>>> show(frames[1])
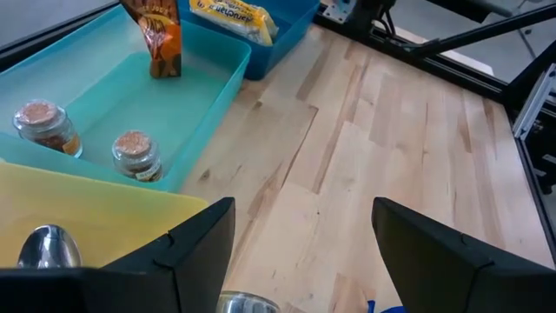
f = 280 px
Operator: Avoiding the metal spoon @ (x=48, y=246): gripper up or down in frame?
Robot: up
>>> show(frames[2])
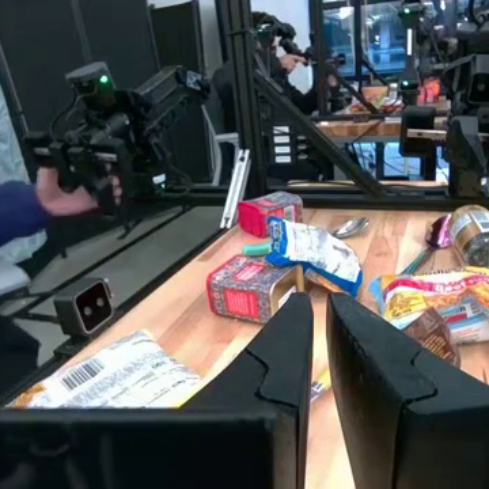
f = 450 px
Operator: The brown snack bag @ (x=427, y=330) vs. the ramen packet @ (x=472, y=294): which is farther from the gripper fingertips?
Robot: ramen packet
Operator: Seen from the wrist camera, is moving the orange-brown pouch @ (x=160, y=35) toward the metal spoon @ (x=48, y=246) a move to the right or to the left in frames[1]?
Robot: left
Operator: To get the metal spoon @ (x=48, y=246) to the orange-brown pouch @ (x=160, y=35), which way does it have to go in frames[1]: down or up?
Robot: up
